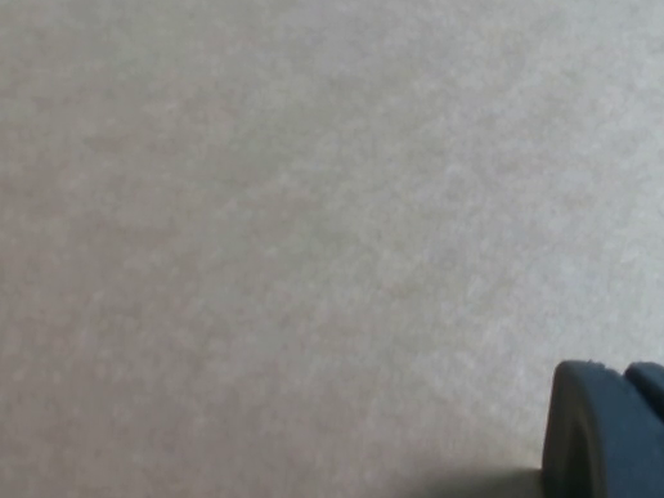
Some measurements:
Query: How much further away from here is the point at (157, 37) than the point at (568, 294)? I need it in mm. Answer in a sentence.
Result: The point at (157, 37) is farther by 32 mm.
Query: Which of these two is further from the camera: the point at (94, 435), the point at (143, 17)? Answer in a sentence.
Result: The point at (143, 17) is farther.
Query: Depth reading at the point at (366, 3)? I need it in mm. Tell me briefly.
Result: Roughly 248 mm from the viewpoint.
Query: How far from the camera would you say the point at (604, 98) is? I need it in mm. Tell me briefly.
Result: Estimated at 238 mm.
